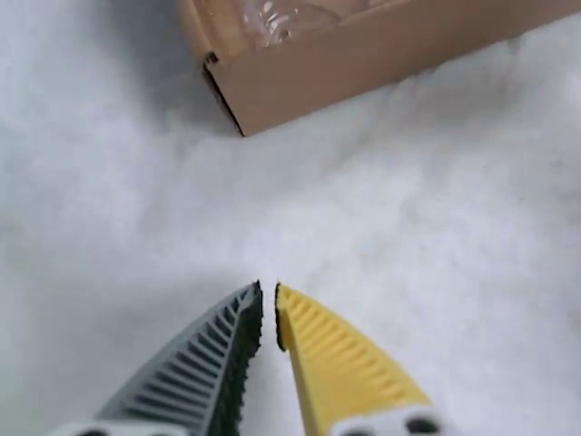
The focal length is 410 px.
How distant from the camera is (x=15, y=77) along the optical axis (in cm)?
22.1
